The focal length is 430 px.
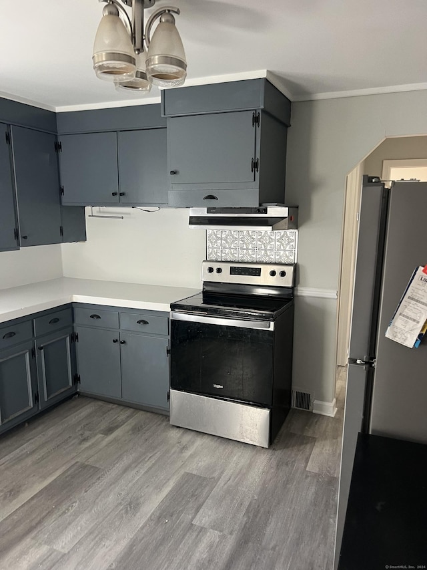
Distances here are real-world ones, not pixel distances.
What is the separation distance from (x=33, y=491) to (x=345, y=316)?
3099 millimetres

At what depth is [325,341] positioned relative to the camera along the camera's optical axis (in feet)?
10.5

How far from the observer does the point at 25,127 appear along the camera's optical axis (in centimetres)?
321

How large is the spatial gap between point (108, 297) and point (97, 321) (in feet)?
0.77

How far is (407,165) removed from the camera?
165 inches

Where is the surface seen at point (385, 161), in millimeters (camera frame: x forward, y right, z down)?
(4258, 1721, -1237)

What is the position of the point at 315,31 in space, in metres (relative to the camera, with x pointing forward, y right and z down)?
(1.90, 0.46, -1.13)

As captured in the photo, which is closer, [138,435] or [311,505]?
[311,505]

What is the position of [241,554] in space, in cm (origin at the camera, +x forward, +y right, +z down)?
(196, 13, 124)

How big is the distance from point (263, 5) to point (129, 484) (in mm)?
2470

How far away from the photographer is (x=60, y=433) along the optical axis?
117 inches

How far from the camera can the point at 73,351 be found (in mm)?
3402

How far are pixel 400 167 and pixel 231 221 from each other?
233 cm

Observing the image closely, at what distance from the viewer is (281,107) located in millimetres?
2818

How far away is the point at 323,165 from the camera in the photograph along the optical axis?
9.90ft

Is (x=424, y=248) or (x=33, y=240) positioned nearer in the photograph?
(x=424, y=248)

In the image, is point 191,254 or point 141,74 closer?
point 141,74

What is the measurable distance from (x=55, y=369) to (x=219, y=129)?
2124mm

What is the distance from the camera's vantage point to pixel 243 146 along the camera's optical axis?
2.63m

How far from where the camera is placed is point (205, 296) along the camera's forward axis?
320 cm

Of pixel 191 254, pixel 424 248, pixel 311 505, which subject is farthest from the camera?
pixel 191 254

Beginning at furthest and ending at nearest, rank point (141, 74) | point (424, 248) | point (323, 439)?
point (323, 439) → point (141, 74) → point (424, 248)

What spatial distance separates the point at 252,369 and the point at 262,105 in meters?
1.63
